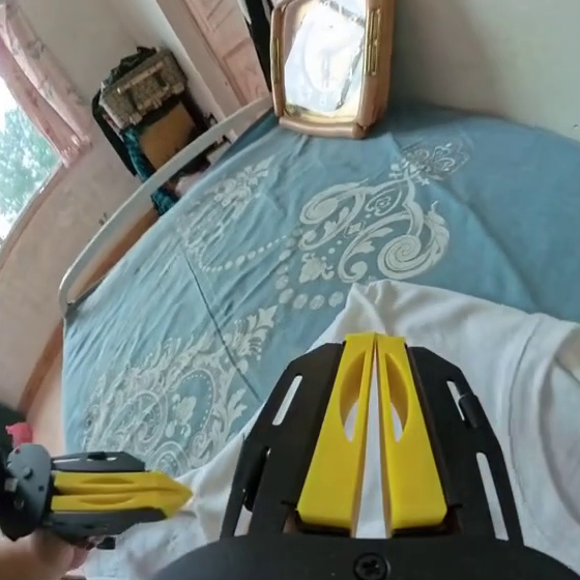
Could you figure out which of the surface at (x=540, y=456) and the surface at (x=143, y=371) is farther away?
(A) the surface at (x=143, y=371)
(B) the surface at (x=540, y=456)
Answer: A
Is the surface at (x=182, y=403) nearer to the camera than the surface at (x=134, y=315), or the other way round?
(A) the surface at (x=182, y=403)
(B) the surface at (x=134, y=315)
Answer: A
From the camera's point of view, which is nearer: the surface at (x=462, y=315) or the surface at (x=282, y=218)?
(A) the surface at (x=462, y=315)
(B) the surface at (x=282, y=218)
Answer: A
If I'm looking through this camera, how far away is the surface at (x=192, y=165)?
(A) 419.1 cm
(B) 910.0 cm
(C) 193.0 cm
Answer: C
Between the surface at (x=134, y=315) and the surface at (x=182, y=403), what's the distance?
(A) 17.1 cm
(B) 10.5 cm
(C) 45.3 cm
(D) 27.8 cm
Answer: D
